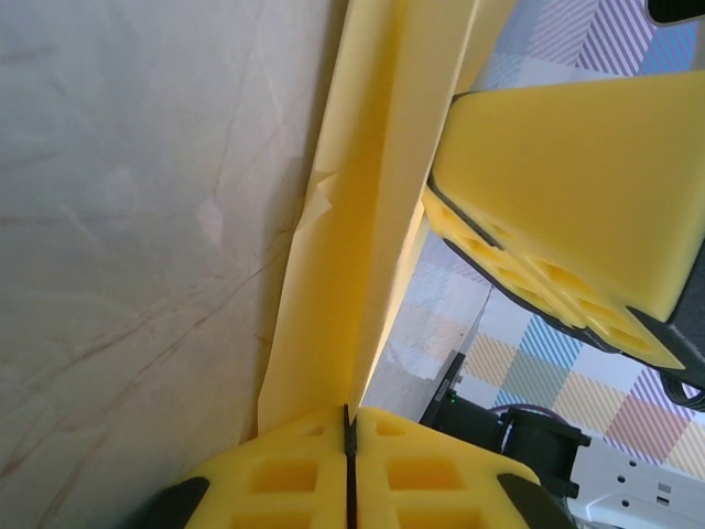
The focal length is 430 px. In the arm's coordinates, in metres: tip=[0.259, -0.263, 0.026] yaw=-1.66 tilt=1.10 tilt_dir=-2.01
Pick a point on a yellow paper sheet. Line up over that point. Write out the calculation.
Yellow paper sheet: pixel (402, 57)
Spot straight below the gripper: (299, 403)
Gap right in the picture ≈ 0.025 m
Gap up in the picture ≈ 0.068 m
Picture right, in the arm's axes = (cos(yaw), sin(yaw)) = (cos(-1.66), sin(-1.66)) = (-0.089, -0.996)
Picture up, in the arm's axes = (-sin(yaw), cos(yaw)) = (0.996, -0.089)
Move = gap right * picture right + gap up * picture up = 0.025 * (-0.089, -0.996) + 0.068 * (0.996, -0.089) = (0.066, -0.031) m
Target = tip + move = (0.259, -0.263) + (0.066, -0.031) = (0.325, -0.294) m
Distance to move = sqrt(0.066^2 + (-0.031)^2) = 0.073 m
Lined up already (within 0.02 m)? 0.073 >= 0.02, so no
